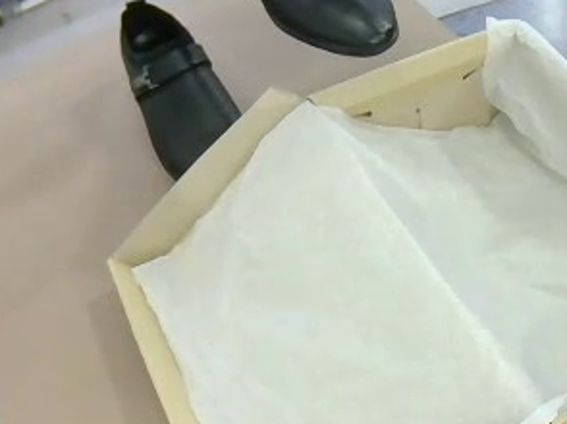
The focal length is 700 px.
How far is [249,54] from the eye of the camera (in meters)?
0.820

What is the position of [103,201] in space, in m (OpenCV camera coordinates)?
(-0.192, -0.014, 0.735)

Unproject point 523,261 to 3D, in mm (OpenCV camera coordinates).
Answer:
(177, 34, 499)

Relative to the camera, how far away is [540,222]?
507mm

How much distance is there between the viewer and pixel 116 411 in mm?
571

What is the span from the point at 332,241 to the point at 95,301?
0.295 metres

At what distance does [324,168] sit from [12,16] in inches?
98.06

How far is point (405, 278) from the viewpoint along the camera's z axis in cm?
42.1

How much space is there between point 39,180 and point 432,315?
55.3 centimetres

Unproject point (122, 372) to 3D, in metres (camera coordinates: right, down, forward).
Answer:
(-0.143, 0.136, 0.593)

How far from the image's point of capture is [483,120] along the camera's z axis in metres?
0.588

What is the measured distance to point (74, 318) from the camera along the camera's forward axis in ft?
2.127

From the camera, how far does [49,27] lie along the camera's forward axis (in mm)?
2409

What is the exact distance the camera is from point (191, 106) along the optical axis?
2.296ft

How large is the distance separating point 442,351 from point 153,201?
398 millimetres

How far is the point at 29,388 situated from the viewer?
0.614m

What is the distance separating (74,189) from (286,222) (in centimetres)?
36.7
